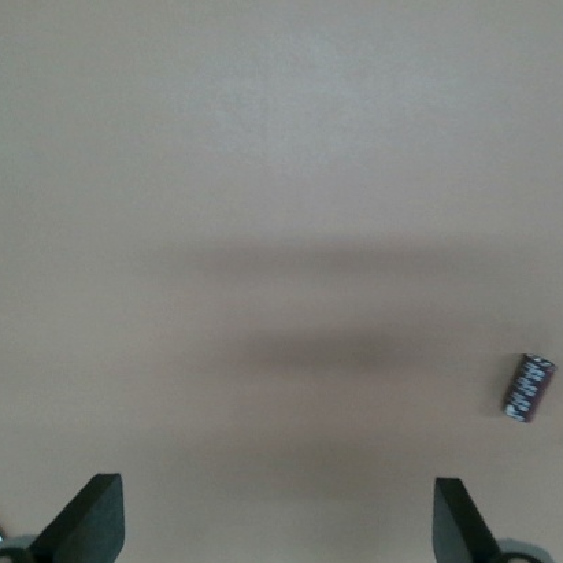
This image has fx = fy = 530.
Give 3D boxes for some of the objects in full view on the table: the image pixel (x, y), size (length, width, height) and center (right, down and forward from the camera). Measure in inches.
black cylindrical capacitor: [533, 376], [2.5, 1.0, 1.1], [9.3, 4.0, 19.4] in

